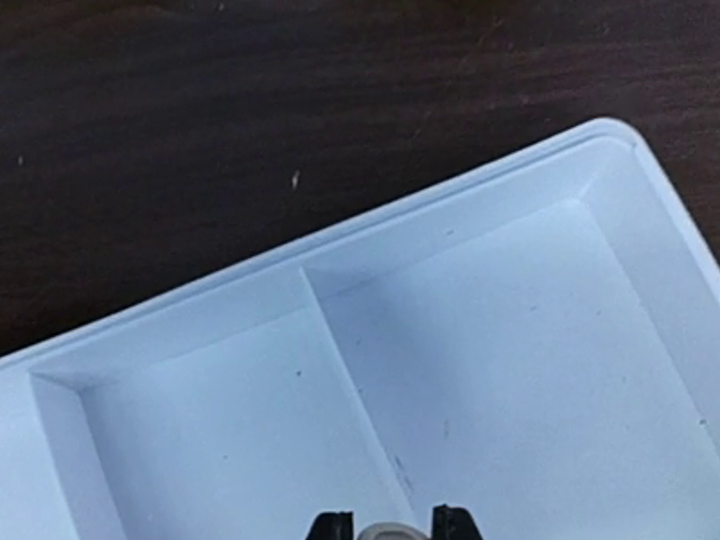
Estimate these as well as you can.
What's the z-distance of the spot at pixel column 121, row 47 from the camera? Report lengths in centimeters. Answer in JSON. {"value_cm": 22.1}
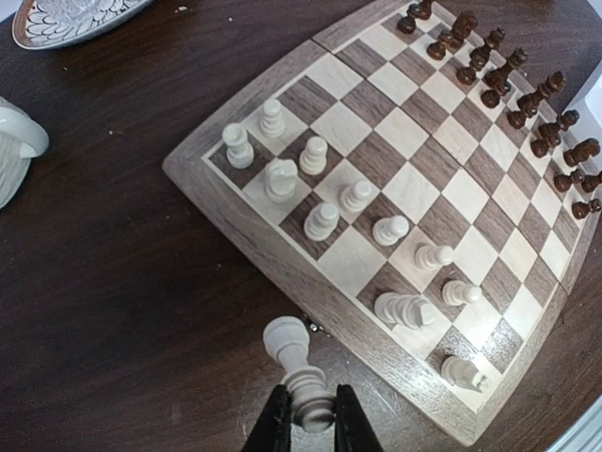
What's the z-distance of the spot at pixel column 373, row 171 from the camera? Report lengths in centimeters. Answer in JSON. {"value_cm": 19.4}
